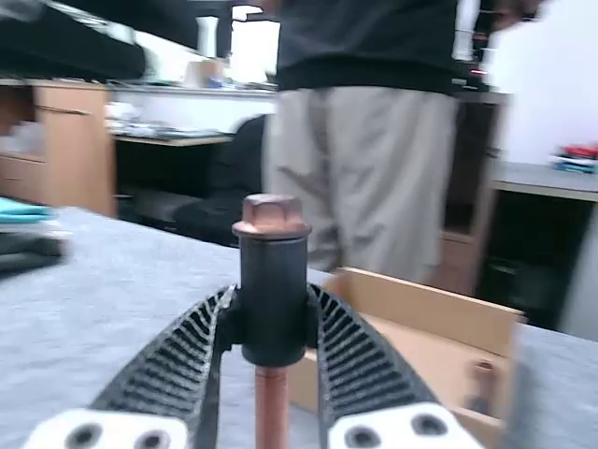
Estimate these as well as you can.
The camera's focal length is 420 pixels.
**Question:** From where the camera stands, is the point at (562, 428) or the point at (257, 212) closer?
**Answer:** point at (257, 212)

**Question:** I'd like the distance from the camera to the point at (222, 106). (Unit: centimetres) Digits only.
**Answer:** 208

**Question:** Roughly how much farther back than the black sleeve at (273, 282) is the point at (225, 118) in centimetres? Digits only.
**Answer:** 197

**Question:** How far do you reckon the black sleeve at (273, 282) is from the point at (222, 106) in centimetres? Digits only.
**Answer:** 207

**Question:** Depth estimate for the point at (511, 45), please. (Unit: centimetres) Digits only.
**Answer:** 143

